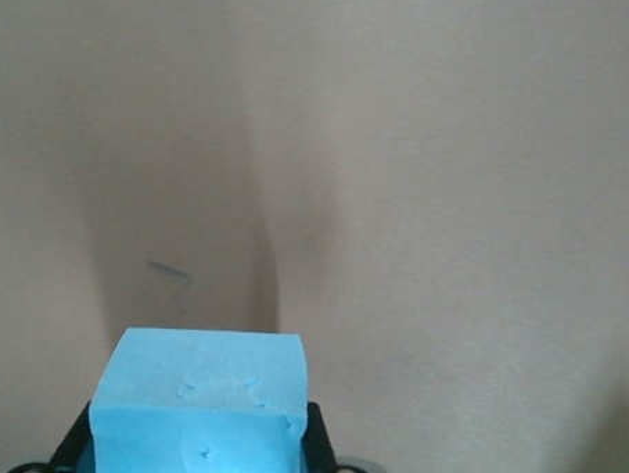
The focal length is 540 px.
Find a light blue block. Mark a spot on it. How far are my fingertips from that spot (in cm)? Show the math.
Where the fingertips would meet: at (202, 449), depth ≈ 16.4 cm
Light blue block: at (198, 419), depth ≈ 13.4 cm
Forward = object depth − fingertip depth = 13.4 − 16.4 = -3.0 cm
Right of the fingertips ≈ 0.1 cm
Down from the fingertips ≈ -1.9 cm
Distance = √(forward² + right² + down²) = √((-3.0)² + 0.1² + (-1.9)²) = 3.6 cm
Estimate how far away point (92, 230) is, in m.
0.226
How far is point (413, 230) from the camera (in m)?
0.205
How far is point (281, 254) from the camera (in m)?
0.214
